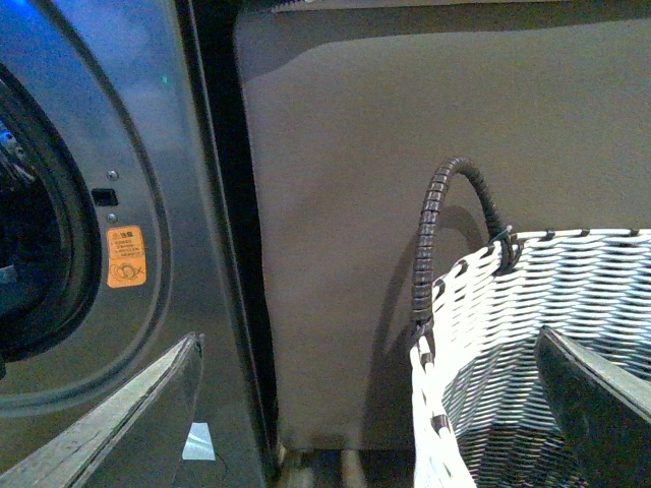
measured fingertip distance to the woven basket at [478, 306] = 0.266 m
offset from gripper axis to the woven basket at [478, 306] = 0.119 m to the right and 0.141 m down
